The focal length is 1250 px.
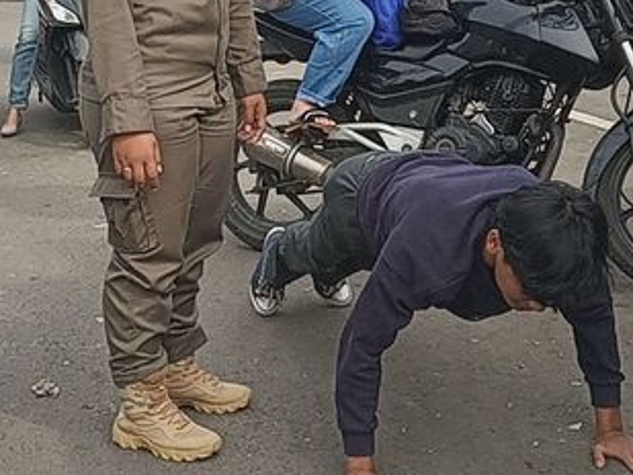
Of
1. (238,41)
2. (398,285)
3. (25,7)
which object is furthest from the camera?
(25,7)

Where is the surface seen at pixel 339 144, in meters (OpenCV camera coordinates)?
(0.09, -0.38, 5.07)

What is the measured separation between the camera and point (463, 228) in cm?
320

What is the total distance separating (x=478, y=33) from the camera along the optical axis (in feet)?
16.1

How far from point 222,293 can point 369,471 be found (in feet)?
5.99

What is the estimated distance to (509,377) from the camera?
168 inches

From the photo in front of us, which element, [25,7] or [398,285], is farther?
[25,7]

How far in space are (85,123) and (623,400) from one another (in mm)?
1915

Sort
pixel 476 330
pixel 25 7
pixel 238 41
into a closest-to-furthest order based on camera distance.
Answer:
pixel 238 41 → pixel 476 330 → pixel 25 7

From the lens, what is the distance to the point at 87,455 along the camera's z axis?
371 cm

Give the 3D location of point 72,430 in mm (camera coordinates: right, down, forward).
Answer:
(-757, 601, 3867)

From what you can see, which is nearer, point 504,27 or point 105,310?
point 105,310

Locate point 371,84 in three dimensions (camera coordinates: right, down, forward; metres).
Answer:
(0.22, -0.62, 5.07)

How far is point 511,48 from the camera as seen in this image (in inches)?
191

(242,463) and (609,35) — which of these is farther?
(609,35)

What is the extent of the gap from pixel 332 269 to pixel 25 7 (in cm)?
474

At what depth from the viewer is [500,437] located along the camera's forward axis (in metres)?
3.84

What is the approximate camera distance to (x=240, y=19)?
12.5ft

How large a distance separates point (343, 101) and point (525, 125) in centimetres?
73

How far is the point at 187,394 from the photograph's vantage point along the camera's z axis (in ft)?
13.0

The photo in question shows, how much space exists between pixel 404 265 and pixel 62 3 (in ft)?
15.9

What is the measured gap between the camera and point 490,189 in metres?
3.30

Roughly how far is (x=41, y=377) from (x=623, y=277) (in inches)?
93.1
